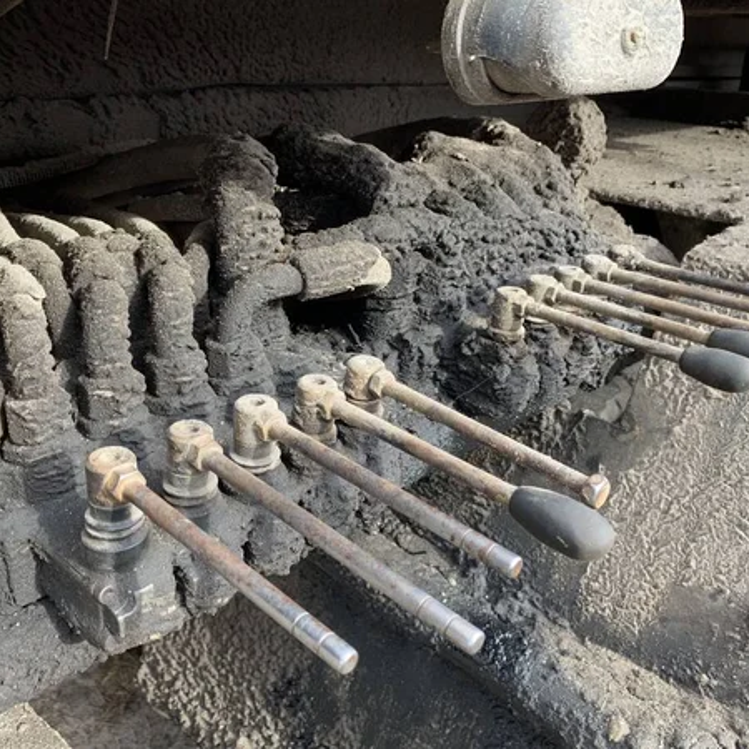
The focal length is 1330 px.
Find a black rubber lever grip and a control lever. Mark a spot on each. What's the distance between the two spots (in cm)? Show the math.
Black rubber lever grip: at (561, 523), depth: about 59.1 cm
Control lever: at (303, 520), depth: about 60.1 cm
Difference across the image: about 11.5 cm
Depth difference = 60.1 - 59.1 = 1.0 cm
Distance = sqrt(difference across the image^2 + depth difference^2) = sqrt(11.5^2 + 1.0^2) = 11.5 cm
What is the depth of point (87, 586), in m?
0.673
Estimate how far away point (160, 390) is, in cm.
79.5
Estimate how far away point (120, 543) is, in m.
0.679
